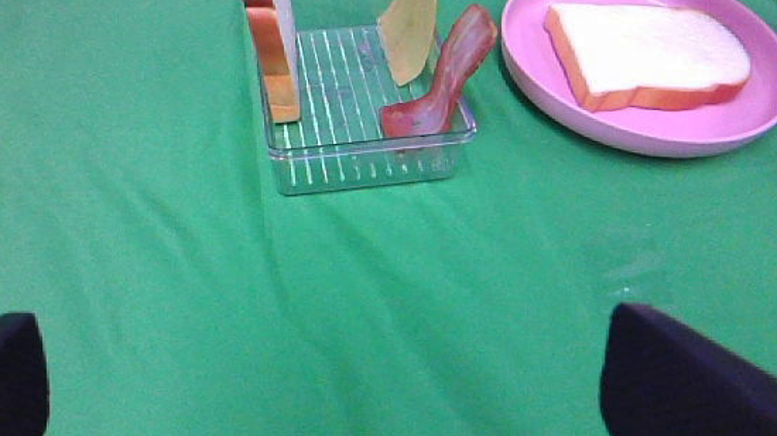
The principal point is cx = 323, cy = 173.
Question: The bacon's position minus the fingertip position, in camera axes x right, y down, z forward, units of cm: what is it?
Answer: (9.4, -11.6, 32.8)

